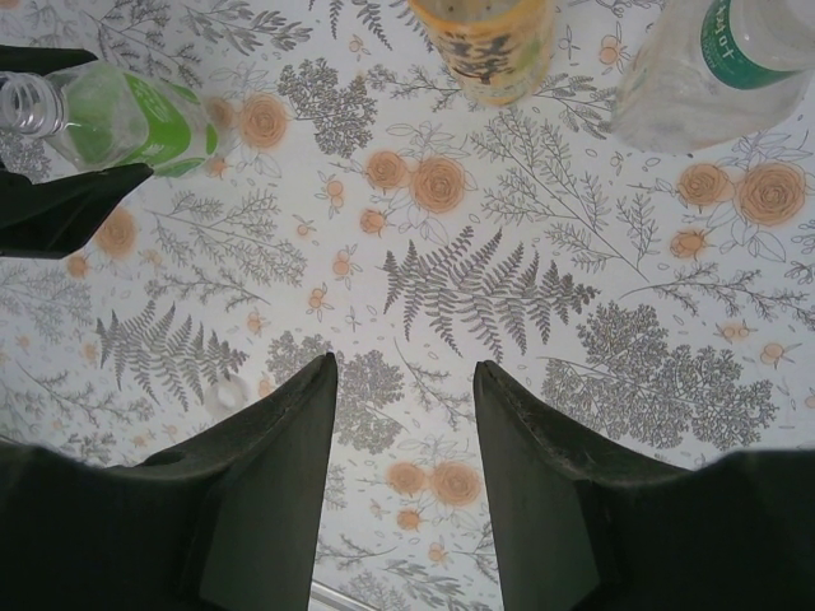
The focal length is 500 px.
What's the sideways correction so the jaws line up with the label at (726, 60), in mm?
right 112 millimeters

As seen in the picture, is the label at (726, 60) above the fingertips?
yes

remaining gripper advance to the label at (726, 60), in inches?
3.8 inches

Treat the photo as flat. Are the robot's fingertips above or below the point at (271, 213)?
below

